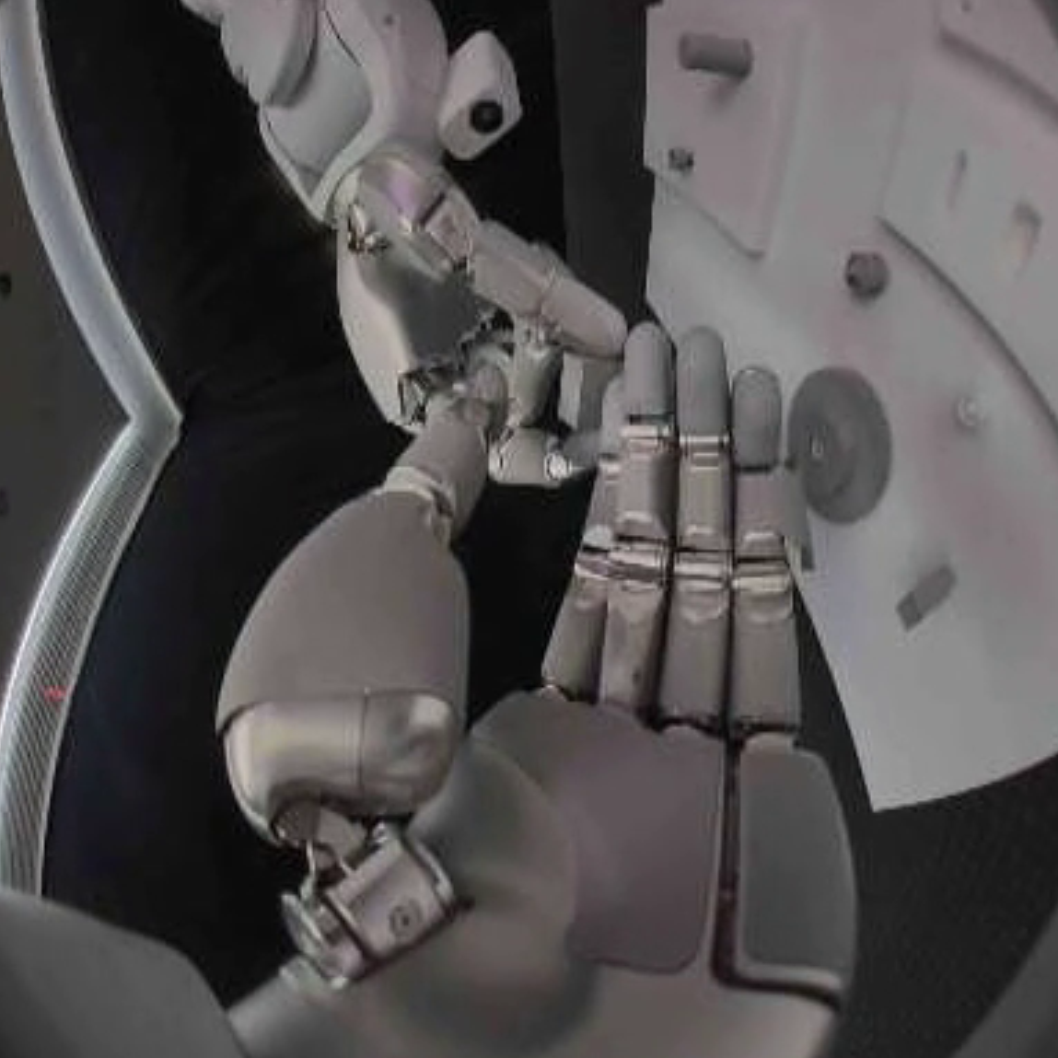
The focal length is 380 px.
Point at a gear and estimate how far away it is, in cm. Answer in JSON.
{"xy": [841, 440], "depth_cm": 13.1}
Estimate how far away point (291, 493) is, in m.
1.120
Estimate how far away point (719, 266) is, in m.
0.223
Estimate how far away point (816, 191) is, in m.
0.121
